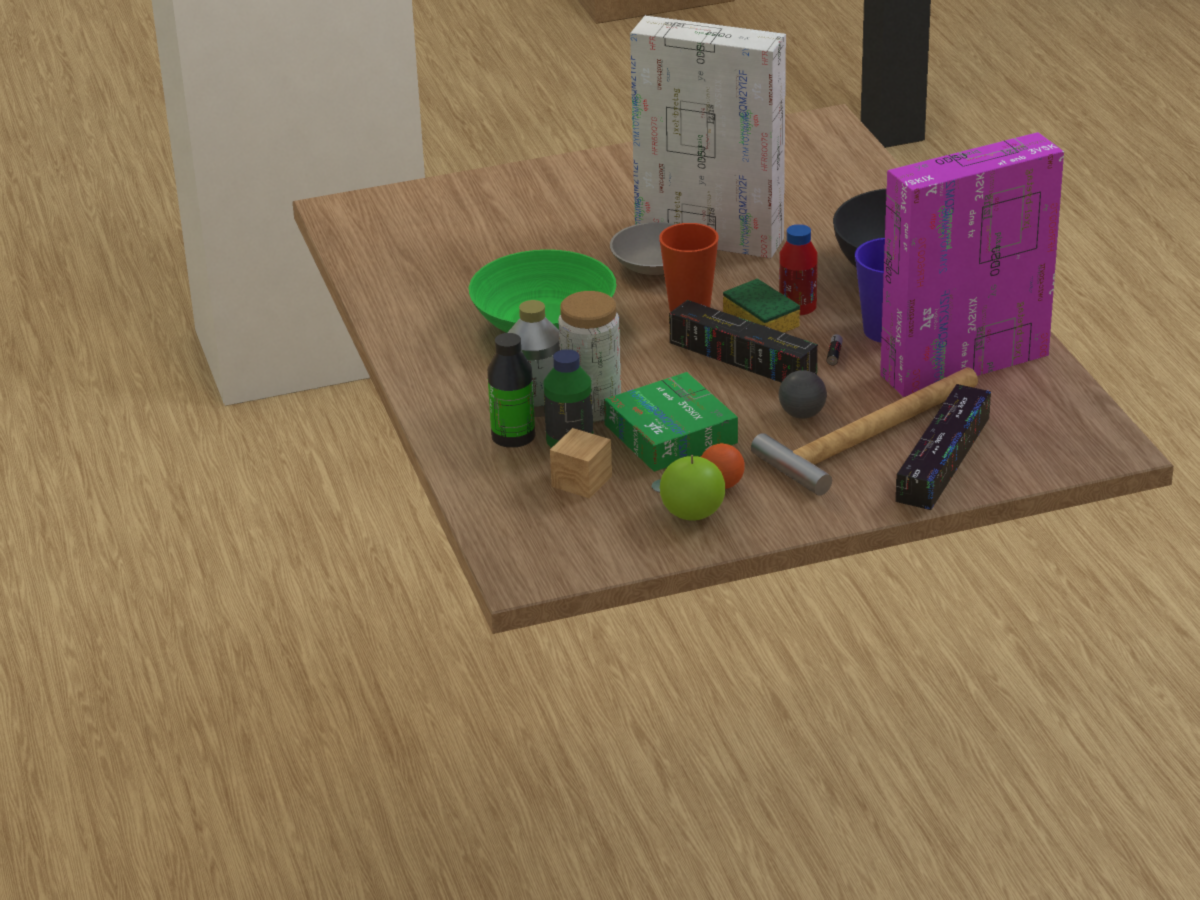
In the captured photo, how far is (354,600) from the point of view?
4.320 meters

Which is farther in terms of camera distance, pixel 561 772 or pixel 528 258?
pixel 561 772

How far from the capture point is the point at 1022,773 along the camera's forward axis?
3.921 metres

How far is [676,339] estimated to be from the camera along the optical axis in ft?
10.771

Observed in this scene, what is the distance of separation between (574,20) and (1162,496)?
7.222 feet

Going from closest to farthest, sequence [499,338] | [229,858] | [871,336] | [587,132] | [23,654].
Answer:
[499,338] → [871,336] → [229,858] → [23,654] → [587,132]

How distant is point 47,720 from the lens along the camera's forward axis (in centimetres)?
408.9

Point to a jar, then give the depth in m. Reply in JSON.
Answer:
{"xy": [593, 342], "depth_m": 3.082}

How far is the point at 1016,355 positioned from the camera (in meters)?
3.221

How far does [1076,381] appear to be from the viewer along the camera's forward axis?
3.195 m

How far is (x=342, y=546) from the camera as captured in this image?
4.445 m

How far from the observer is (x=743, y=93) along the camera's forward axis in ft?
10.969

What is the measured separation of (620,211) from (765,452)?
636mm

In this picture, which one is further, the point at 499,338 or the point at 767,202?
the point at 767,202

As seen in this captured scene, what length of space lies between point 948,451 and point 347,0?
183.3cm

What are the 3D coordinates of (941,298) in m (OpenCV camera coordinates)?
(0.399, -0.177, 3.123)

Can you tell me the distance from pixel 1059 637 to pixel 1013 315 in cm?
112.1

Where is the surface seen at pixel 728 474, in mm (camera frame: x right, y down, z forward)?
(144, 27, 2998)
